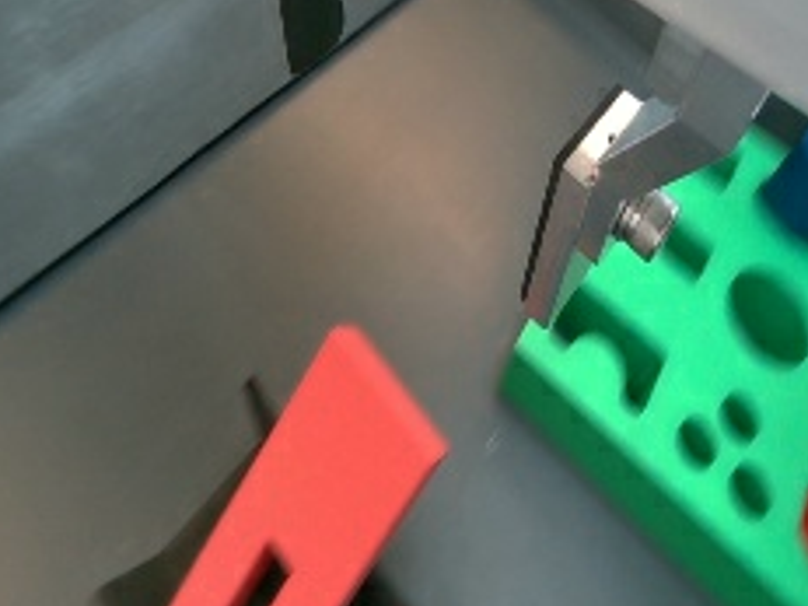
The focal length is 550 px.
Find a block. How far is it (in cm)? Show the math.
Location: (351, 450)
Endpoints: (237, 487), (369, 567)
Apparent size = sqrt((369 - 237)^2 + (567 - 487)^2) = 154 px
Actual size ≈ 7.0 cm
Distance from the camera = focal length * actual size / apparent size = 550 * 7.0 / 154 = 25.0 cm
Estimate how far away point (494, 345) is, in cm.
37.7
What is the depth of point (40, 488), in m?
0.32
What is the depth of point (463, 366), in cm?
36.9
